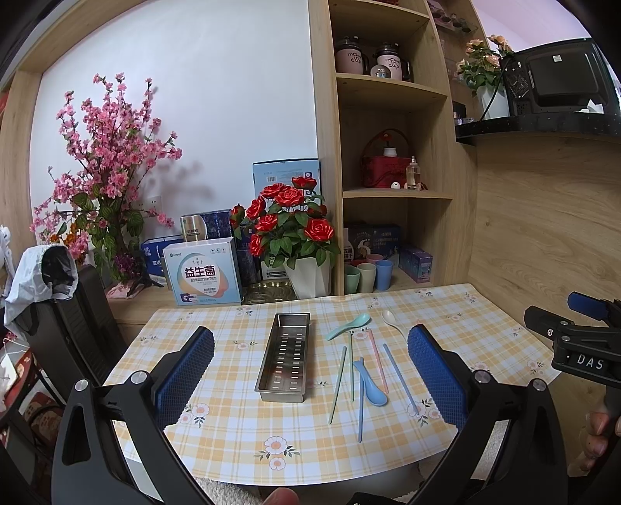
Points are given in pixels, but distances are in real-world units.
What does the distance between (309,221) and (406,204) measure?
2.057 ft

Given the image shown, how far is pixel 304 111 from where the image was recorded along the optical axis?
904 mm

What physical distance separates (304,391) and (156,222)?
1045 millimetres

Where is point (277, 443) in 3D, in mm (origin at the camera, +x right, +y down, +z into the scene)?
(-54, 314, 313)

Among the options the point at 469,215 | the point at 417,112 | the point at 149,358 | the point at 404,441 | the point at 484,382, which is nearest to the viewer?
the point at 484,382

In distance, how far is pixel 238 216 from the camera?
761 millimetres

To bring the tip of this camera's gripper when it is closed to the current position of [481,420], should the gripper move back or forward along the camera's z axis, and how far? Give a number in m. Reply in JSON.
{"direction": "back", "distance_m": 0.085}

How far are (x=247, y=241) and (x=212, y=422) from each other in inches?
28.55

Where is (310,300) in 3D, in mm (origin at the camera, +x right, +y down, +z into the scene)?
(4, 139, 776)

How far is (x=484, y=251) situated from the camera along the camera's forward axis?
0.703 meters

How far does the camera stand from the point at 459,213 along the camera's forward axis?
72.4 cm

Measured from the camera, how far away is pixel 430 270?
893 mm

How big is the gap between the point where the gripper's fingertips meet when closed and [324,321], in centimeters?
56.7

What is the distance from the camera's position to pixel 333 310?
2.383 feet

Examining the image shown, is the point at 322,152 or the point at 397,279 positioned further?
the point at 397,279

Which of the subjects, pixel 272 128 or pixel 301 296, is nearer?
pixel 301 296

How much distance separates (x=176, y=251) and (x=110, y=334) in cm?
43.9

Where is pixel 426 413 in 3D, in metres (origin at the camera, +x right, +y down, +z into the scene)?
(0.222, 0.291, 0.341)

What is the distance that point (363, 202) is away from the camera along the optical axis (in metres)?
1.036

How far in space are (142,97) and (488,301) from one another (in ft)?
5.801

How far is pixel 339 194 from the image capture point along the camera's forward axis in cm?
67.1

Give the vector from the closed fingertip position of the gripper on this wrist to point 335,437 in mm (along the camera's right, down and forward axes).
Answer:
(46, 271, 193)

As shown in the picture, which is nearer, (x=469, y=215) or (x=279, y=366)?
(x=279, y=366)

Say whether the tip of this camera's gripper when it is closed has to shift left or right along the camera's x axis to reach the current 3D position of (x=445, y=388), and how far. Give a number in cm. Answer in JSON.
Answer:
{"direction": "right", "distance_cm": 5.3}

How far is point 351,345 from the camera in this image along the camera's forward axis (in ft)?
1.850

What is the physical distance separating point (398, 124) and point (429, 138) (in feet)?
0.691

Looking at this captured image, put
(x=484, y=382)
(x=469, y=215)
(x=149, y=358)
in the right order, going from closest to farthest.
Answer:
(x=484, y=382) → (x=149, y=358) → (x=469, y=215)
